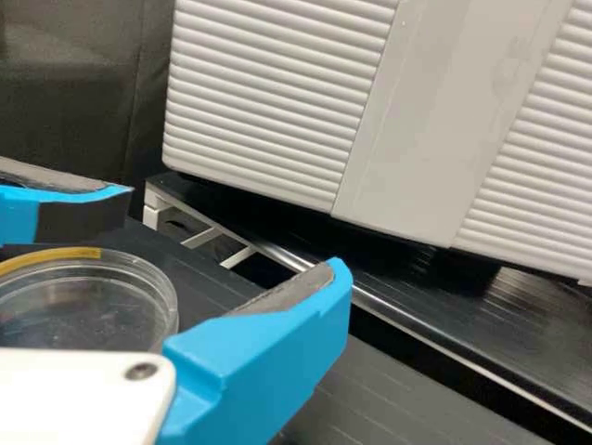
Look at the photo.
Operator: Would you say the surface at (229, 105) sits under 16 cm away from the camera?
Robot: No
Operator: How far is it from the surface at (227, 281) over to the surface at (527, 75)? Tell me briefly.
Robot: Looks like 19.3 cm.
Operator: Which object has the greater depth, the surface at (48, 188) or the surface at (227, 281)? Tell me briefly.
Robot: The surface at (227, 281) lies farther out.
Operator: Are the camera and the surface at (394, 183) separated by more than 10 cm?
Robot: Yes
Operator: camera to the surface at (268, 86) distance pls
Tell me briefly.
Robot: It's about 23.0 cm away.
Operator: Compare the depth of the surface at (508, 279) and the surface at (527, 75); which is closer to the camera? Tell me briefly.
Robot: The surface at (527, 75), I think.
